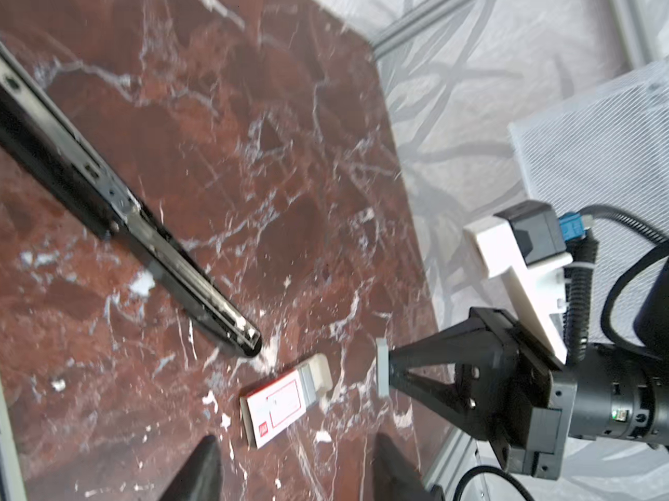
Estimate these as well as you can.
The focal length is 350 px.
estimated 3D distance, the point at (9, 374) to the point at (96, 29) = 9.3 in
lens-to-point at (440, 263) distance = 29.5 in
range to the point at (236, 301) = 12.2 in
farther from camera (the point at (96, 29) vs the point at (464, 144)) = the point at (464, 144)
the point at (50, 404) distance to camera = 7.2 in
